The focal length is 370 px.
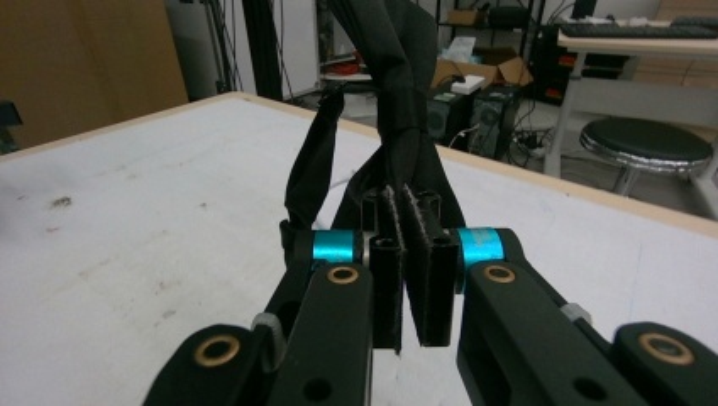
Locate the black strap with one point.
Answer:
[398,76]

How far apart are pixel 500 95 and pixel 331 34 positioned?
207.5cm

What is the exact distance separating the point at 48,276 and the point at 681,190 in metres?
2.177

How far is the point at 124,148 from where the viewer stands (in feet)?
1.688

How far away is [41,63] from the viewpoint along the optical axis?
1522mm

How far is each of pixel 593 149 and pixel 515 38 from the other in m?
2.064

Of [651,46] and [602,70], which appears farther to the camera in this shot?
[602,70]

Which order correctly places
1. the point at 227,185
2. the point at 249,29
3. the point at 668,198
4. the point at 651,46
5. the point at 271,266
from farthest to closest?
the point at 668,198 > the point at 249,29 > the point at 651,46 > the point at 227,185 > the point at 271,266

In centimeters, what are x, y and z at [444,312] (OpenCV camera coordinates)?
(2.0, 2.5, 8.5)

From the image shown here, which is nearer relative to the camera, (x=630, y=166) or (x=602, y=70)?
(x=630, y=166)

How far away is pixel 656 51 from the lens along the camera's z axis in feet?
3.545

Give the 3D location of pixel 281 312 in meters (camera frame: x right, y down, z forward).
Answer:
(-0.015, 0.021, 0.070)

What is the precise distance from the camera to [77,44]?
63.08 inches

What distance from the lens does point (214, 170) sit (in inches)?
17.83

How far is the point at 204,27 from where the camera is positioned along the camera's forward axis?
2.190 m

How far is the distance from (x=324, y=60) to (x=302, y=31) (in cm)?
47.7

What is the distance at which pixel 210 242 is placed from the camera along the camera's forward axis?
1.085ft

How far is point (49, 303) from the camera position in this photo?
0.894 ft
